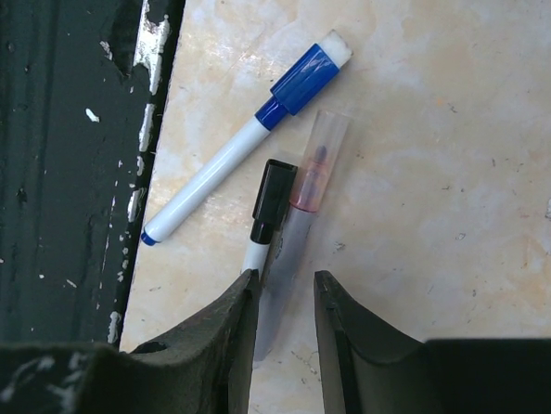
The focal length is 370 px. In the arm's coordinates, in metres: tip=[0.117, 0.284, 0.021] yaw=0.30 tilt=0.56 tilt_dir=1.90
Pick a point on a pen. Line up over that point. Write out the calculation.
Pen: at (320, 64)
Going straight down, the gripper lands at: (288, 269)
Error right in the image ≈ 0.011 m
Error up in the image ≈ 0.079 m
Image right, in the arm's axes = (cos(yaw), sin(yaw)) = (cos(0.30), sin(0.30)) = (0.955, 0.296)
Image up, in the arm's axes = (-sin(yaw), cos(yaw)) = (-0.296, 0.955)
Move = error right × image right + error up × image up = 0.011 × (0.955, 0.296) + 0.079 × (-0.296, 0.955) = (-0.013, 0.079) m
New position = tip + move = (0.117, 0.284) + (-0.013, 0.079) = (0.104, 0.363) m
Distance to move = √((-0.013)² + 0.079²) = 0.080 m
Lined up to begin with (within 0.02 m)? 0.080 ≥ 0.02, so no
